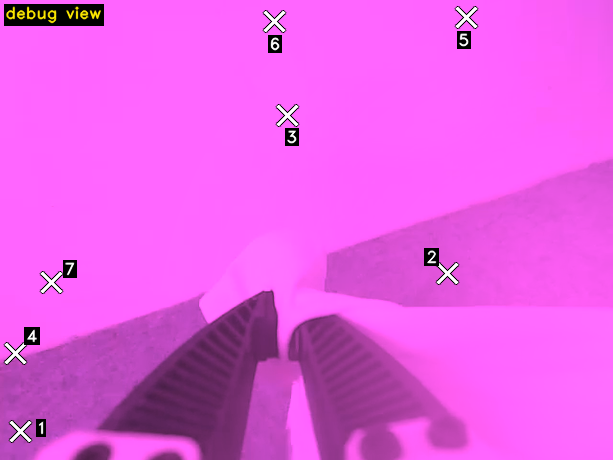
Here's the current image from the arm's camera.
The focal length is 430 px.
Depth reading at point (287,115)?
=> 38.5 centimetres
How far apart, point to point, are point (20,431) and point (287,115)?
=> 43.1 centimetres
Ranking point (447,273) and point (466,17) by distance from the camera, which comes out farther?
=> point (447,273)
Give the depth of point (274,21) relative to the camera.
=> 33.1 centimetres
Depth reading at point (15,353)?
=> 52.5 centimetres
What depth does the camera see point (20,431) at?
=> 45.5 centimetres
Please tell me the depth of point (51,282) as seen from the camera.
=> 46.4 centimetres
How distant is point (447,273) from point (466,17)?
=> 24.2 centimetres
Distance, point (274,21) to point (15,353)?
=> 49.0 centimetres
